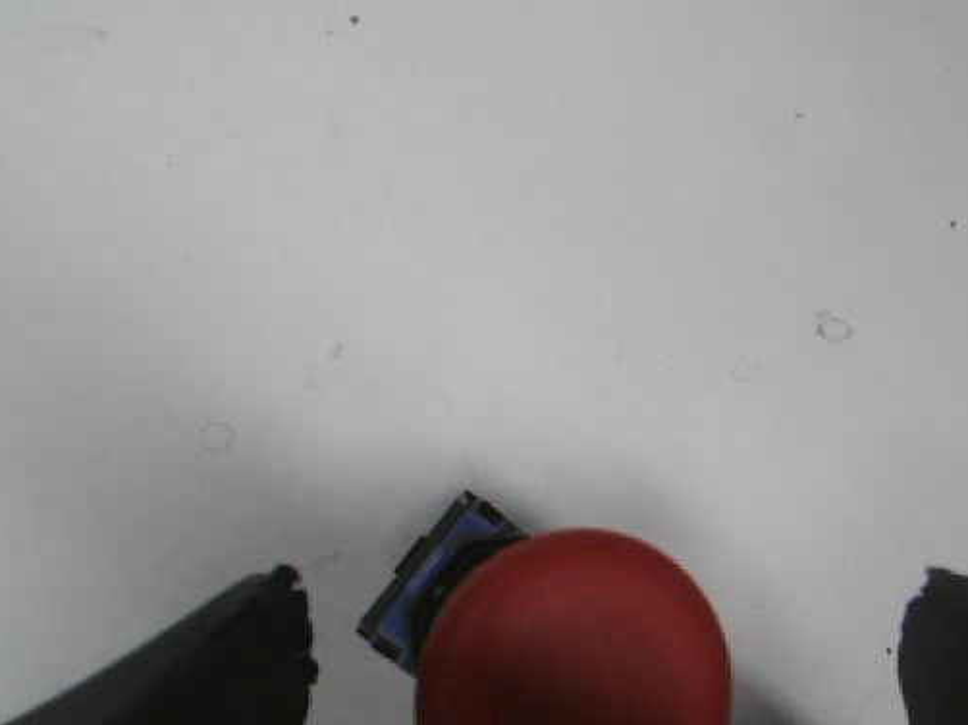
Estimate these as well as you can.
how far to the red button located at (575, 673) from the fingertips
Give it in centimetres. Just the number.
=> 0.6
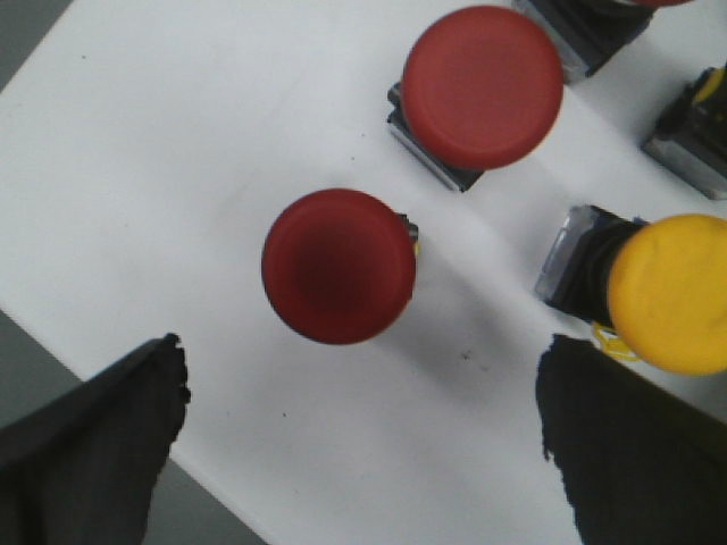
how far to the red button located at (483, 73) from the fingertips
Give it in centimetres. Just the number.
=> 8.2
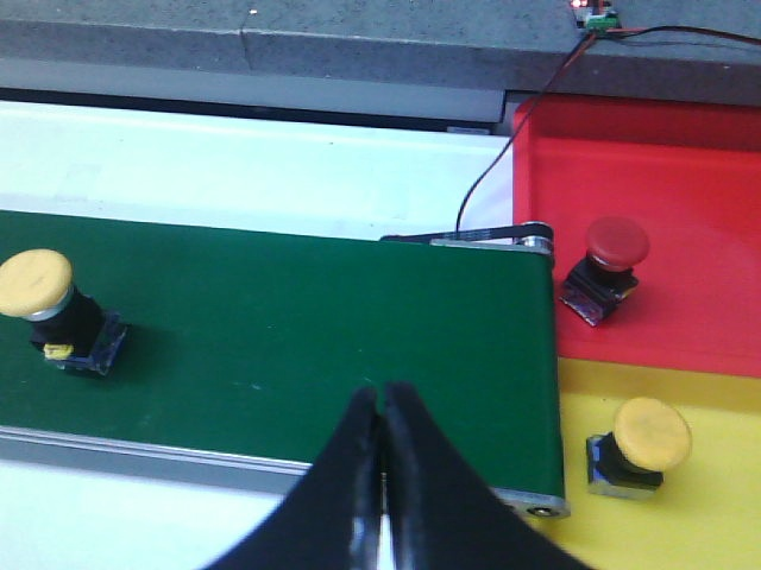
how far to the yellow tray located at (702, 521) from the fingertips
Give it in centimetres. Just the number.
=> 30.8
